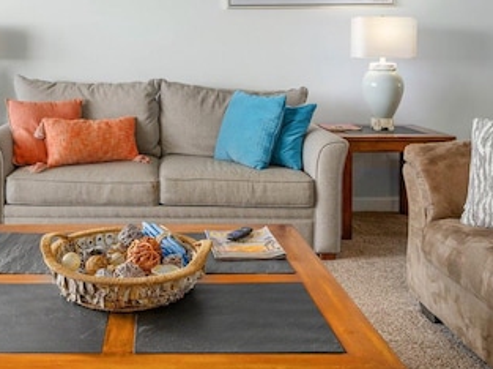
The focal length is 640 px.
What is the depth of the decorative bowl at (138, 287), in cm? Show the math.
Edges: (40, 249), (211, 249)
Actual size ~ 39.5 cm
Size in pixels = 211 - 40 = 171 px
Depth = focal length * actual size / size in pixels = 640 * 39.5 / 171 = 147.8 cm
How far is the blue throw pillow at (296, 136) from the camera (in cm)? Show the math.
Edges: (304, 104), (289, 169)
Actual size ~ 36.3 cm
Size in pixels = sqrt((304 - 289)**2 + (169 - 104)**2) = 67 px
Depth = focal length * actual size / size in pixels = 640 * 36.3 / 67 = 346.7 cm
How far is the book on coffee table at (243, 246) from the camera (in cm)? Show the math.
Edges: (211, 251), (282, 247)
Actual size ~ 22.2 cm
Size in pixels = sqrt((282 - 211)**2 + (251 - 247)**2) = 71 px
Depth = focal length * actual size / size in pixels = 640 * 22.2 / 71 = 200.1 cm
